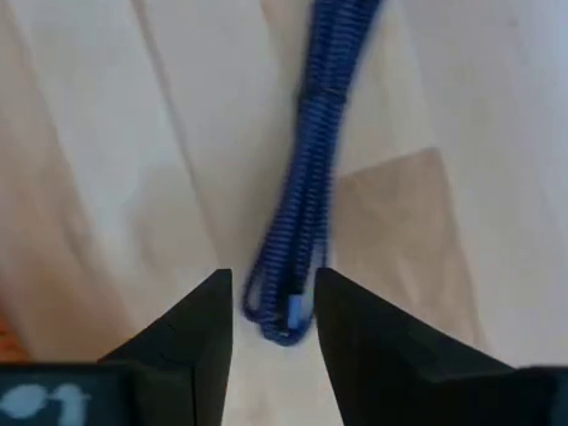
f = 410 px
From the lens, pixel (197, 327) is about 7 centimeters away.
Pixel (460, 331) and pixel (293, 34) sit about 13 centimeters from each other.
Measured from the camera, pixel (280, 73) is 15 centimeters away.
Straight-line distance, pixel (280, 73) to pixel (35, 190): 11 centimeters.
